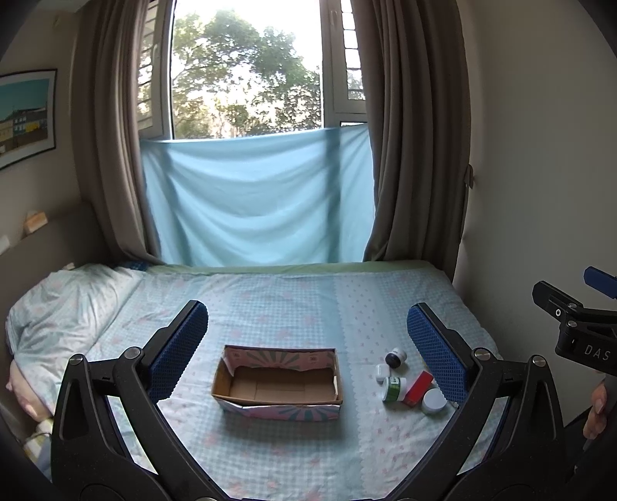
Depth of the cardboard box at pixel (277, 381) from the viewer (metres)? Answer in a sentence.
From the viewpoint of this photo, the cardboard box at pixel (277, 381) is 0.587 m away.
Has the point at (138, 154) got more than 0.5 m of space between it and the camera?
yes
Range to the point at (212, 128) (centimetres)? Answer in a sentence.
The z-distance from the camera to the point at (212, 128) is 110.1 cm.
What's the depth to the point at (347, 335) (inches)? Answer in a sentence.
The camera is separated from the point at (347, 335) by 29.1 in.
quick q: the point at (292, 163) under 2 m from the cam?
yes
